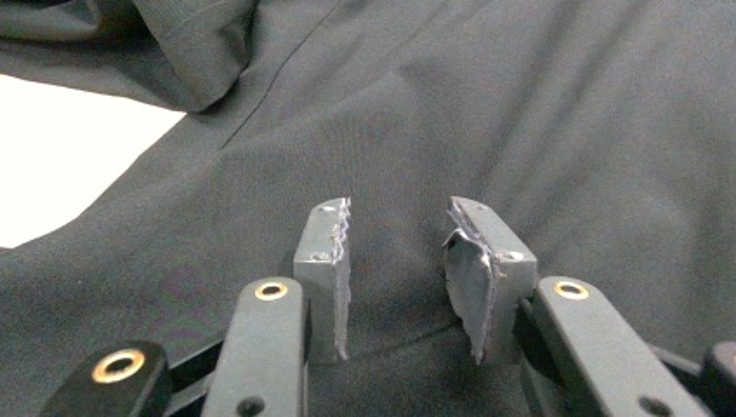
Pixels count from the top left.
Query: Out of the surface at 32,398 and the surface at 559,40, which one is the farther away?
Result: The surface at 559,40.
Query: how far away is the surface at 433,207 from the camera in this shot
Result: 160mm.
Query: Which one is farther, camera-wise: the surface at 724,191 or the surface at 297,325?
Result: The surface at 724,191.
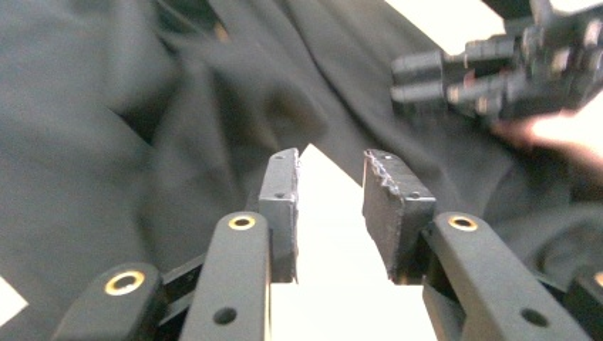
Query: Out of the surface at 390,291 and the surface at 445,310, which one is the farther away?
Result: The surface at 390,291.
Query: how far away is the surface at 206,206 from the camera in this shot
Result: 182mm.
Query: Which one is farther, camera-wise: the surface at 242,240 or the surface at 205,130?
Result: The surface at 205,130.
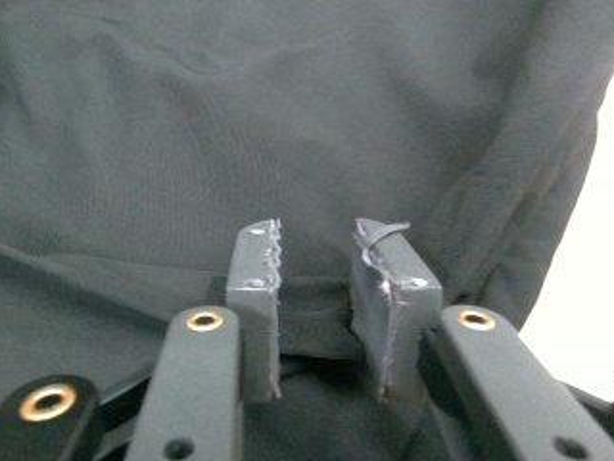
Query: how far away is the surface at 513,189 from the camera in this shot
Result: 138mm.
Query: Which one is farther, camera-wise: the surface at 23,267 or the surface at 451,121?
Result: The surface at 451,121.
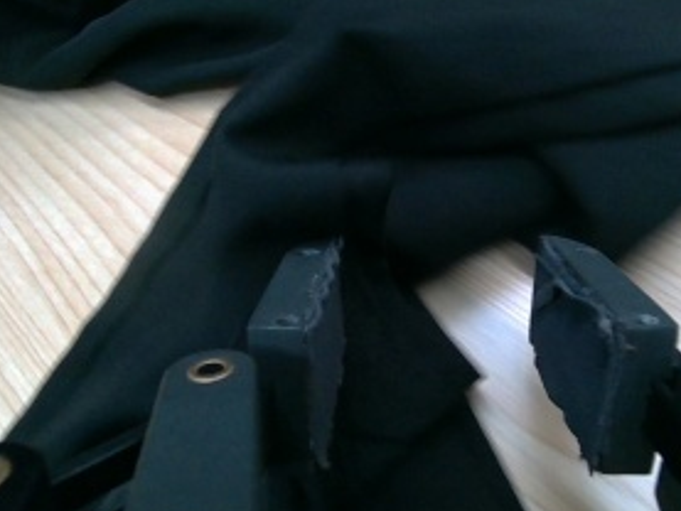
Query: how far away is the surface at 227,254 from the camera in this shot
Result: 145mm.
Query: Which one is farther, camera-wise: the surface at 662,347 or the surface at 633,251?
Result: The surface at 633,251.
